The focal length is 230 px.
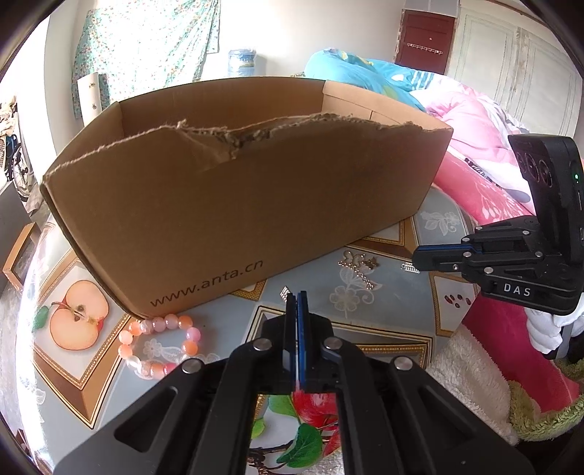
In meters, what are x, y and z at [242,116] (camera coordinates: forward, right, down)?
(0.259, -0.066, -0.173)

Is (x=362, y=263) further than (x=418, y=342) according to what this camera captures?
Yes

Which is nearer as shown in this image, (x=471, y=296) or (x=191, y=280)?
(x=191, y=280)

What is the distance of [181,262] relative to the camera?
10.8 centimetres

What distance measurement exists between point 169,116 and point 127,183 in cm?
21.8

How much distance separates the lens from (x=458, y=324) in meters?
0.15

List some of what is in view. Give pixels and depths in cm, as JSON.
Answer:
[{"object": "fruit-print cloth", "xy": [383, 303], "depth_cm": 16.1}, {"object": "fluffy towel", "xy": [466, 364], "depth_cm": 12.9}, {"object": "torn brown cardboard box", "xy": [256, 204], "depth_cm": 10.8}, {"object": "small silver rhinestone bar", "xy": [410, 267], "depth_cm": 19.0}]

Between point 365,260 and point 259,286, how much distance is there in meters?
0.09

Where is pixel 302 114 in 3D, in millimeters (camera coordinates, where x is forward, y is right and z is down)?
(299, 16, -200)

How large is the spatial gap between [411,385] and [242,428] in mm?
52

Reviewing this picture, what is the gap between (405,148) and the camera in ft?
0.45

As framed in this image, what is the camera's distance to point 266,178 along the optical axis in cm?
10.0

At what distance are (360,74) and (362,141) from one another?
520 mm

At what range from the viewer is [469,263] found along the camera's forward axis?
0.443 ft

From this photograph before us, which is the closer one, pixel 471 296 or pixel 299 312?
pixel 299 312

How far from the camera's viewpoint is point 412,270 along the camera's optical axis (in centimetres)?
18.7

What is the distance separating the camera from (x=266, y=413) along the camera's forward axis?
101mm

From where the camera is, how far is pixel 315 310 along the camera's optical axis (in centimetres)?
15.3
